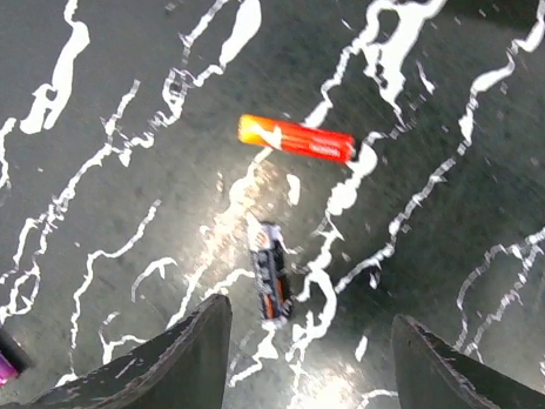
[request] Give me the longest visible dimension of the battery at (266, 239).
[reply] My estimate is 4.1 cm.
